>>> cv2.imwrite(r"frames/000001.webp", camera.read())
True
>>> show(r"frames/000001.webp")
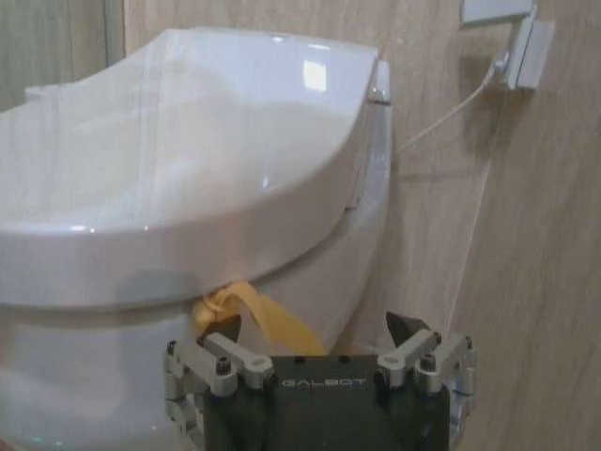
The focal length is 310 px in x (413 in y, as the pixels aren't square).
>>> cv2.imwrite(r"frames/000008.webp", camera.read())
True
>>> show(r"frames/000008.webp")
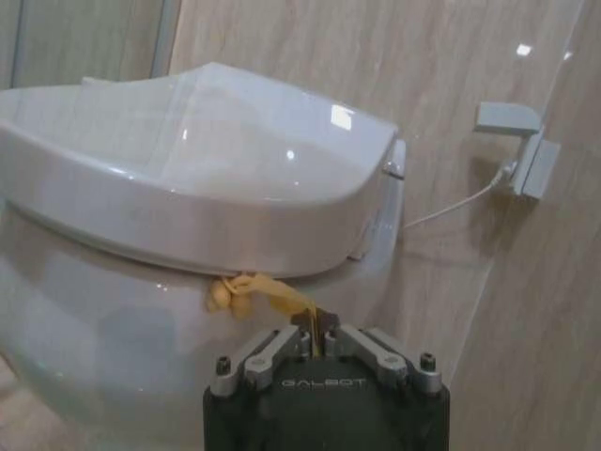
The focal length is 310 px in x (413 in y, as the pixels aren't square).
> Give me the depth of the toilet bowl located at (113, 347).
18.8 centimetres
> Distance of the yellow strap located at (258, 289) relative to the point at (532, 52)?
77.1 centimetres
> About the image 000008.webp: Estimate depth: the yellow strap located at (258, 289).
20.1 centimetres
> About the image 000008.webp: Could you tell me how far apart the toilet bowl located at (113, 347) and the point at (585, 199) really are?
59.1 centimetres
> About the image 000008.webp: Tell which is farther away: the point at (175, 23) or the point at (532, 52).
the point at (175, 23)
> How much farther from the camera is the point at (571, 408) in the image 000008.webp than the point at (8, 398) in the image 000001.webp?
14.6 centimetres
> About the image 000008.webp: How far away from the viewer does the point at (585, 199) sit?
43.7 centimetres
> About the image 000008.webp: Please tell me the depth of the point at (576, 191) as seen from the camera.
46.5 centimetres
